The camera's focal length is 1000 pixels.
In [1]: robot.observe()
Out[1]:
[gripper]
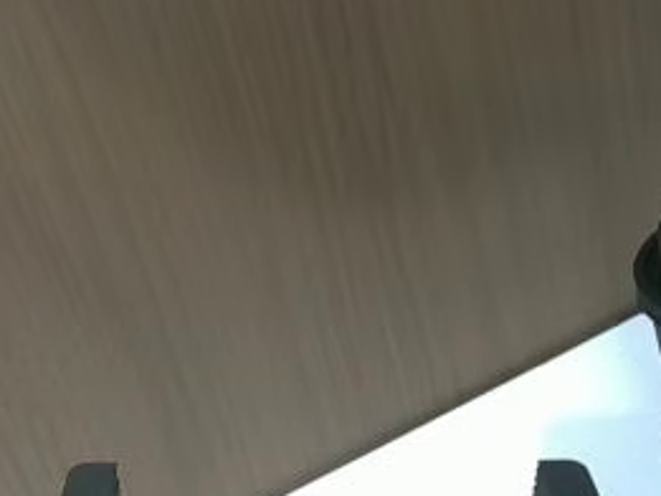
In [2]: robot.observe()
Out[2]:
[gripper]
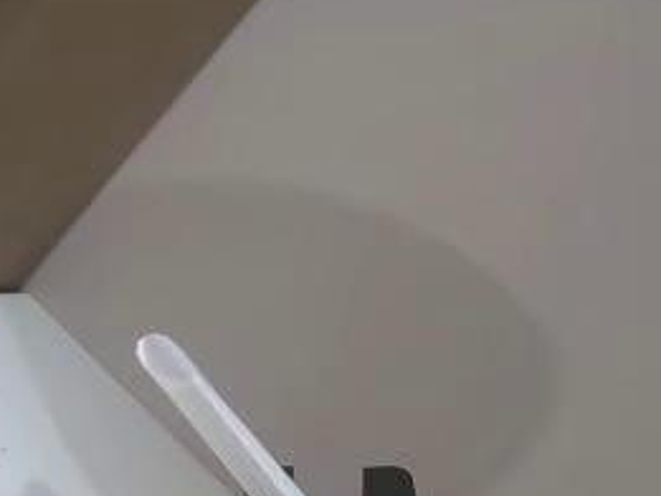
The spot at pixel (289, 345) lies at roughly 71.8 cm from the camera.
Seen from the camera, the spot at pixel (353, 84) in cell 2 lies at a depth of 70.7 cm.
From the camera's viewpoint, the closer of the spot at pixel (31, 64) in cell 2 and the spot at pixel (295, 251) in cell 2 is the spot at pixel (31, 64) in cell 2.
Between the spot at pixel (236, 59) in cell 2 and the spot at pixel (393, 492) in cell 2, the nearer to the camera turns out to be the spot at pixel (393, 492) in cell 2.
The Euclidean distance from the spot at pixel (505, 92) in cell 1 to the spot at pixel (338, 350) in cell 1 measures 13.3 cm.
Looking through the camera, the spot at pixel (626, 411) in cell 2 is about 67.2 cm away.
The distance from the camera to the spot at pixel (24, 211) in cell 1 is 35.5 cm.
